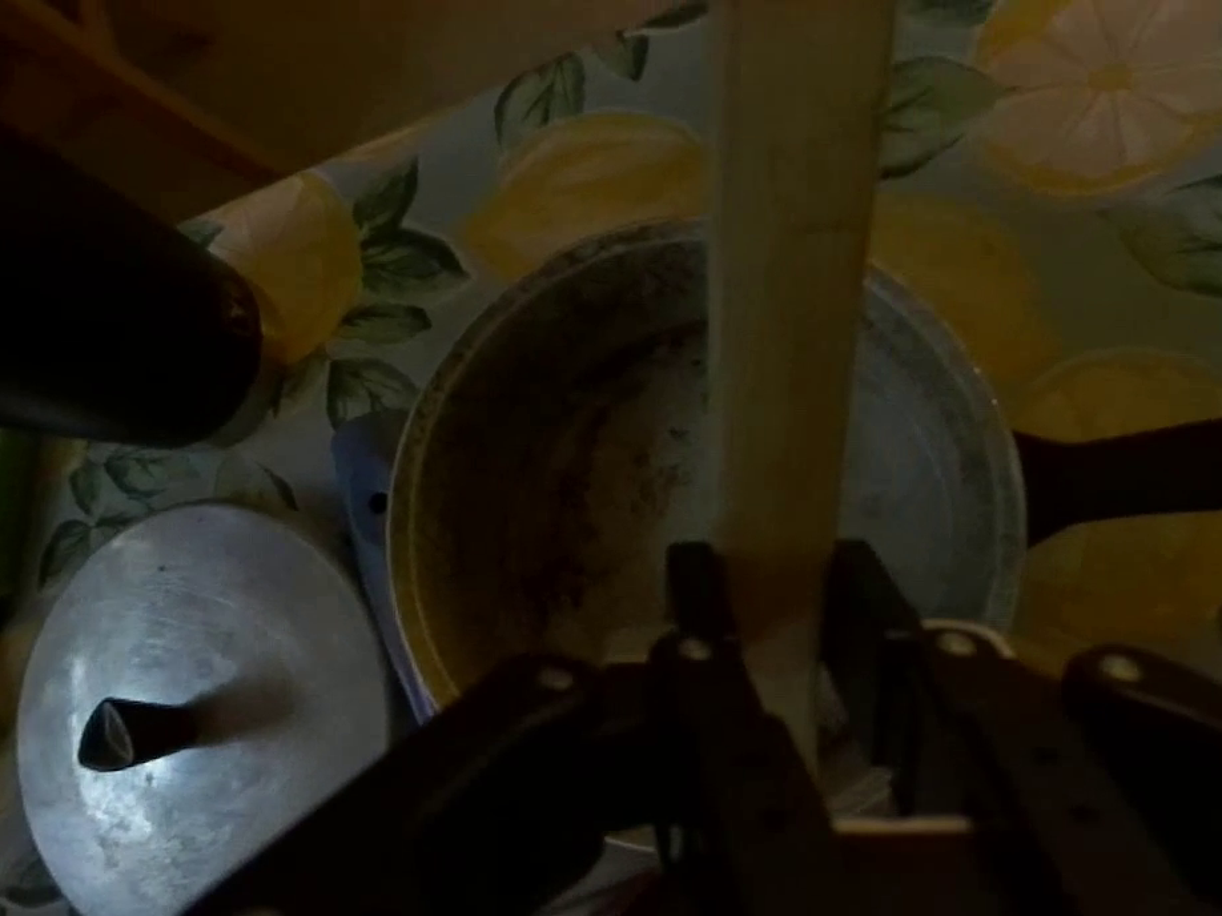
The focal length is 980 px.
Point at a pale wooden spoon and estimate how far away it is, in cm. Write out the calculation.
Pixel: (794, 268)
Endpoints: (711, 336), (858, 339)
Size in pixels = sqrt((858 - 711)^2 + (339 - 336)^2) = 147 px
Physical size ≈ 2.0 cm
Distance = focal length * physical size / size in pixels = 980 * 2.0 / 147 = 13.3 cm
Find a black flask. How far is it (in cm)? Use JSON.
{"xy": [35, 253], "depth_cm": 26.7}
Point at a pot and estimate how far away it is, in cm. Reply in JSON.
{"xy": [940, 385], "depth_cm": 24.9}
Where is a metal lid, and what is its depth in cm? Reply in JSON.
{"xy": [195, 626], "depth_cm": 33.5}
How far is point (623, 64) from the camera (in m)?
0.341
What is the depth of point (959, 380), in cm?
23.5
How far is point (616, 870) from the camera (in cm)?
28.6
